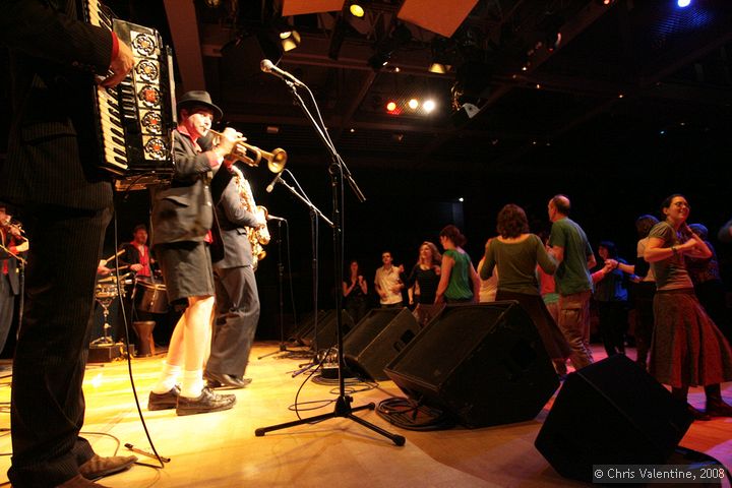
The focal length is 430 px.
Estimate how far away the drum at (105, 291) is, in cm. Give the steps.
Edge pixels: (95, 290), (117, 290)
True size across the line of sight ≈ 31.4 cm
Size in pixels = 117 - 95 = 22 px
Distance = focal length · true size / size in pixels = 430 · 31.4 / 22 = 613.7 cm
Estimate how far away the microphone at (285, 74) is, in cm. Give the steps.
Edge pixels: (260, 62), (305, 85)
True size across the line of sight ≈ 30.2 cm
Size in pixels = √((305 - 260)² + (85 - 62)²) = 51 px
Distance = focal length · true size / size in pixels = 430 · 30.2 / 51 = 254.6 cm
